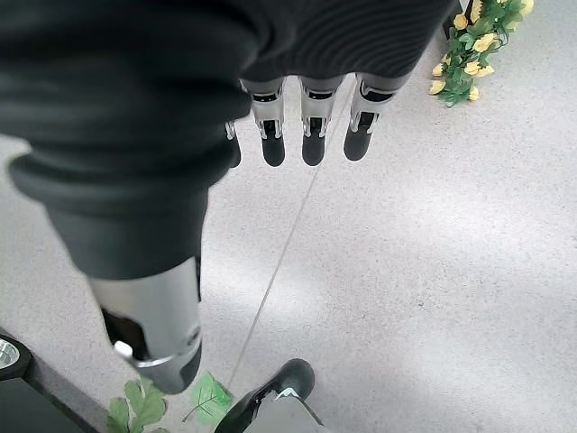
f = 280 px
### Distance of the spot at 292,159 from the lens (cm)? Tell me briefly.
Looking through the camera, the spot at 292,159 is about 52.9 cm away.

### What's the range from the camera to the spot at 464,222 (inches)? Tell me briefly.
The spot at 464,222 has a depth from the camera of 17.2 in.

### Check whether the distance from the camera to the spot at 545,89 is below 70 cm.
Yes

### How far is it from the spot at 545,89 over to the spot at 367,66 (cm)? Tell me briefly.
The distance separating the spot at 545,89 and the spot at 367,66 is roughly 58.0 cm.

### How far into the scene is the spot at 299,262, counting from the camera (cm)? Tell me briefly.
In camera coordinates, the spot at 299,262 has a depth of 47.7 cm.

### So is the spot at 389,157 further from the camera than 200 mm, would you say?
Yes

